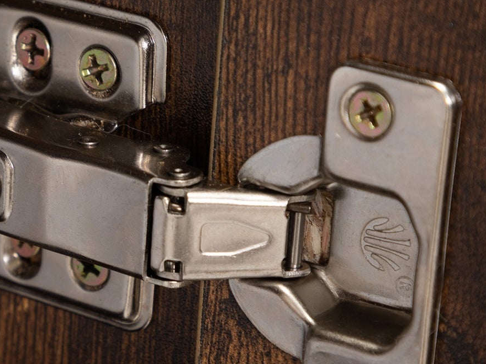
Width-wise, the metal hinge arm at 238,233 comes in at 0.014m.
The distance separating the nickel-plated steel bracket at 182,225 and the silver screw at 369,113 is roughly 0.033m.
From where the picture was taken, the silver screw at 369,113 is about 0.244m away.
